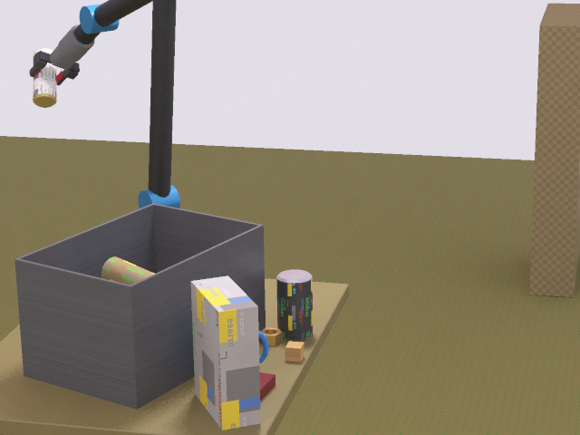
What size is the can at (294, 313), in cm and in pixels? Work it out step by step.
Actual size ≈ 13.3 cm
Endpoints: (294, 269), (294, 341)
Apparent size = 341 − 269 = 72 px
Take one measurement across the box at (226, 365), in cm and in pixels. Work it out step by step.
Actual size ≈ 25.5 cm
Endpoints: (223, 277), (229, 429)
Apparent size = √((229 − 223)² + (429 − 277)²) = 152 px
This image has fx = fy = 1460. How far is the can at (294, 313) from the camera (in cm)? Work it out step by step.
Distance = focal length × actual size ÷ apparent size = 1460 × 13.3 ÷ 72 = 269.7 cm
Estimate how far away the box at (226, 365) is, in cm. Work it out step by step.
Distance = focal length × actual size ÷ apparent size = 1460 × 25.5 ÷ 152 = 244.9 cm
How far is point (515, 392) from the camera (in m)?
4.51
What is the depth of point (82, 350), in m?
2.50
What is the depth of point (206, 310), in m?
2.38
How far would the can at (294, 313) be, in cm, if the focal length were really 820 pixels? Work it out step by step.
Distance = focal length × actual size ÷ apparent size = 820 × 13.3 ÷ 72 = 151.5 cm
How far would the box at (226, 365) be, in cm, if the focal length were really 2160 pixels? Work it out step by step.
Distance = focal length × actual size ÷ apparent size = 2160 × 25.5 ÷ 152 = 362.4 cm
